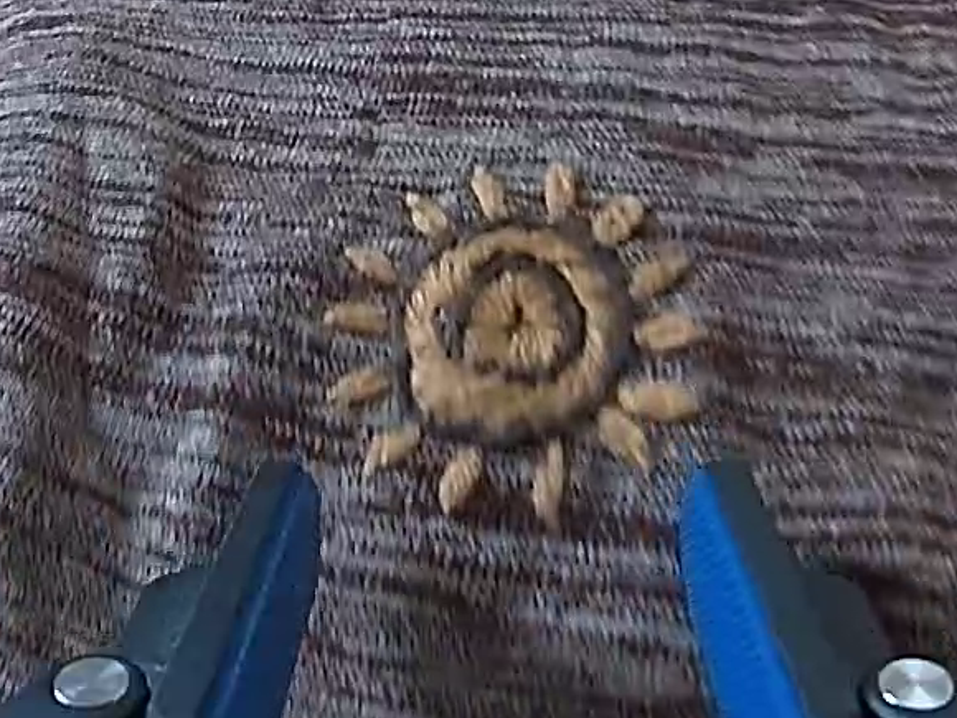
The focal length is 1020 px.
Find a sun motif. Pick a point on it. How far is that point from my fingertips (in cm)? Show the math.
Where the fingertips would meet: at (502, 507), depth ≈ 12.9 cm
Sun motif: at (533, 329), depth ≈ 15.0 cm
Ahead = object depth - fingertip depth = 15.0 - 12.9 = 2.1 cm
Right of the fingertips ≈ 0.5 cm
Down from the fingertips ≈ -2.1 cm
Total distance = sqrt(ahead^2 + right^2 + down^2) = sqrt(2.1^2 + 0.5^2 + (-2.1)^2) = 3.0 cm
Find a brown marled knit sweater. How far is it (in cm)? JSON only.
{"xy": [497, 106], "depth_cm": 17.7}
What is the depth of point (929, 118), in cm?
16.3
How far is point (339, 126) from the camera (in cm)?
18.0
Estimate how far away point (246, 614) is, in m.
0.085
